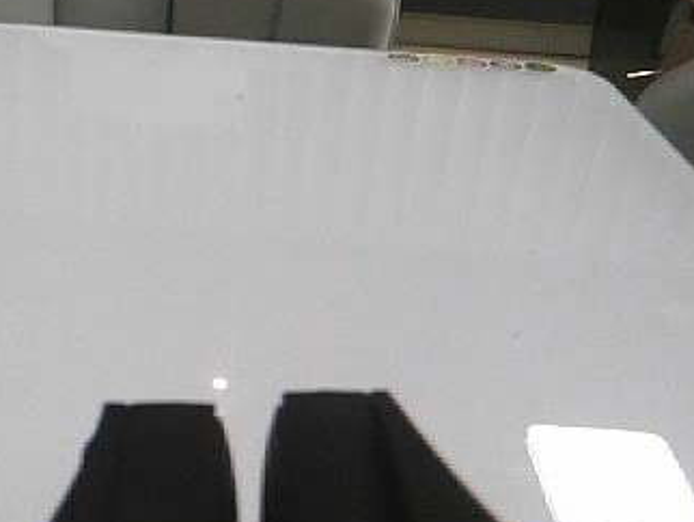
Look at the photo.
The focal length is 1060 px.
Operator: Guess how far pixel (662, 473) is from the lens.
A. 43.5 cm
B. 22.4 cm
Robot: A
Operator: Which is the more faraway one, pixel (675, 466) or pixel (376, 78)?
A. pixel (376, 78)
B. pixel (675, 466)
Robot: A
Operator: What depth would a depth sensor at the camera report for pixel (524, 495)?
A. 22.4 cm
B. 12.2 cm
C. 75.8 cm
D. 41.2 cm
Robot: D
Operator: which one closer to camera, pixel (455, 426) or pixel (123, 87)?
A. pixel (123, 87)
B. pixel (455, 426)
Robot: B
Operator: How much distance separates the camera from pixel (417, 395)?
A. 45.7 cm
B. 13.2 cm
C. 24.6 cm
Robot: A
Operator: Based on this photo, what's the distance between pixel (524, 495) and pixel (455, 426)?
A. 2.4 cm
B. 4.2 cm
Robot: B
